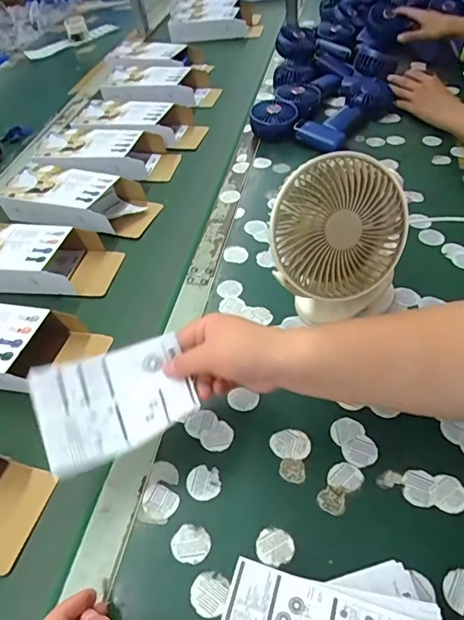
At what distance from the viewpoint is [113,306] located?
60.7 cm

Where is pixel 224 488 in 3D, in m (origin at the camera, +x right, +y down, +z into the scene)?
(-0.007, 0.168, 0.424)

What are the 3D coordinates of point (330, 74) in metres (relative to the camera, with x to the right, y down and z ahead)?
(0.192, -0.460, 0.880)

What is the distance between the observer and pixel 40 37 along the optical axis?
1.879 m

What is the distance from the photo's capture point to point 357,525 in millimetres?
398

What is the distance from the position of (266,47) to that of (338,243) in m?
0.829

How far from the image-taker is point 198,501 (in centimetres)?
41.8

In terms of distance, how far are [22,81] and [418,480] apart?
49.54 inches

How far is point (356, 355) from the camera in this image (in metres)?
0.384

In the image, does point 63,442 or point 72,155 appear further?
point 72,155

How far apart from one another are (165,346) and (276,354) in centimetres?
11.1

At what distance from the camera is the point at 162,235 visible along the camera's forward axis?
67.0 cm

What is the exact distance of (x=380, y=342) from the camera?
377 mm

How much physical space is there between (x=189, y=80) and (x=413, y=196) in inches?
20.52

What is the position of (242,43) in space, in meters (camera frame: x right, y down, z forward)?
(0.024, -0.641, 1.083)

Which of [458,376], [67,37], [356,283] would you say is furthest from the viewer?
[67,37]

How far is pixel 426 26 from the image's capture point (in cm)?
85.8

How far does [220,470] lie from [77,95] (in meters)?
0.884

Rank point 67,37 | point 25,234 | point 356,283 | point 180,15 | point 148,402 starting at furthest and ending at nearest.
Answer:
1. point 67,37
2. point 180,15
3. point 25,234
4. point 356,283
5. point 148,402

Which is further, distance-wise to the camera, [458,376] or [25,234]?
[25,234]

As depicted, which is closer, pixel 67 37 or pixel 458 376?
pixel 458 376

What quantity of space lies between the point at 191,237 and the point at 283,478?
1.199 ft

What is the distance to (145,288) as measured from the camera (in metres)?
0.618
